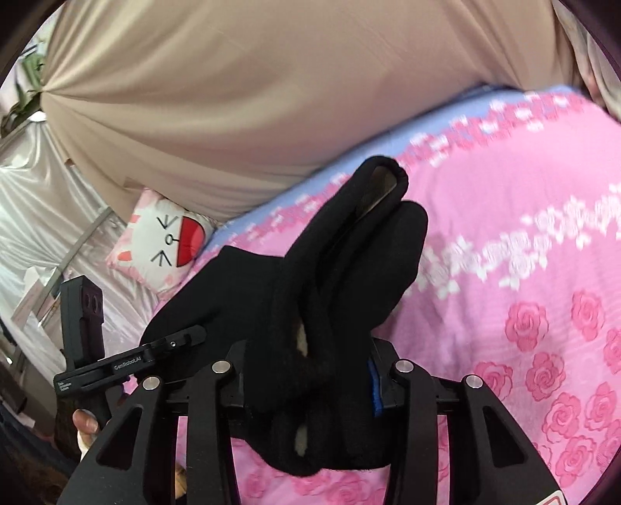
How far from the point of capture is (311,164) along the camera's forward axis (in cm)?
56.4

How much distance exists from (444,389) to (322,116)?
0.479 meters

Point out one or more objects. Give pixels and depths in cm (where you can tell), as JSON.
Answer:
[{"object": "pants", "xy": [349, 253]}, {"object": "bed sheet", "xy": [505, 272], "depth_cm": 15.7}, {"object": "white cat-face cushion", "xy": [163, 241], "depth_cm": 75.1}]

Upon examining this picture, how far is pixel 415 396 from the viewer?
6.2 cm

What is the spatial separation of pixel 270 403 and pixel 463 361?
14.9cm

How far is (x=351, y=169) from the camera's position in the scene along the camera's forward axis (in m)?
0.495

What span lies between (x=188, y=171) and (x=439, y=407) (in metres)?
0.760

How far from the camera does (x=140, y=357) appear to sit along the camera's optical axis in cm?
14.5

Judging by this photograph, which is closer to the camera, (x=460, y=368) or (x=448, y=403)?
(x=448, y=403)

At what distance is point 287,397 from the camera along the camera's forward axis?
0.069 m

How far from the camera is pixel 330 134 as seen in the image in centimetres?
45.4

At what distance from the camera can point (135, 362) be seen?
0.141 meters

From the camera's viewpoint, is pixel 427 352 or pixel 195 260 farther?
pixel 195 260

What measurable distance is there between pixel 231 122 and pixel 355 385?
53.5 cm

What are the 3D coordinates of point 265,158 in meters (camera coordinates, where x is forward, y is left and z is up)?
(0.537, 0.115, 0.255)

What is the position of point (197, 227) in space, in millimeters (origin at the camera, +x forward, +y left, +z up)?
(825, 433, 137)

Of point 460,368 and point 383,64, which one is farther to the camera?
point 383,64

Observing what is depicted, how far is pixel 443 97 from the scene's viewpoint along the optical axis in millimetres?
352
